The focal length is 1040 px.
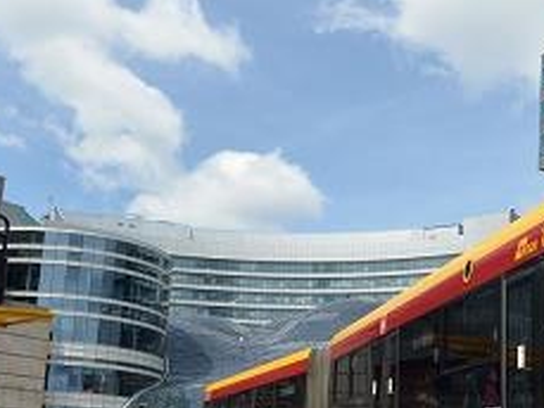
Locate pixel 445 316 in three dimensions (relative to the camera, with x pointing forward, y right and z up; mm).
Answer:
(11256, 1907, -1239)

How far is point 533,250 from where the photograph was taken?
28.2ft

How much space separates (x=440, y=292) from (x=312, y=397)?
6289 mm

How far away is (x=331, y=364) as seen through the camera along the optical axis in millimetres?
16535

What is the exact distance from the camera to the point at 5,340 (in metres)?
52.4

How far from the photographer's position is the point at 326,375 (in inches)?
658

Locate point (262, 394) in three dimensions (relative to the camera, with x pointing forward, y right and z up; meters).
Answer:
(20.67, -0.17, -3.79)

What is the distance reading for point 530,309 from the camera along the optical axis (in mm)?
8591

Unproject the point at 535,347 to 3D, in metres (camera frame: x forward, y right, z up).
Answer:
(8.41, 2.18, -1.19)

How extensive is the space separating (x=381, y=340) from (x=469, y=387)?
3817 mm

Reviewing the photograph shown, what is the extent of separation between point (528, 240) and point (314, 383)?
358 inches

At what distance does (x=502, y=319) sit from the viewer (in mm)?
9375

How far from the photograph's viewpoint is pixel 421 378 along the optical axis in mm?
11922

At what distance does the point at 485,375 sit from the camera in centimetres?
977

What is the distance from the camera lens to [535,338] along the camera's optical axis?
8443mm

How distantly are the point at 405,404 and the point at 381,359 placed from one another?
4.60ft
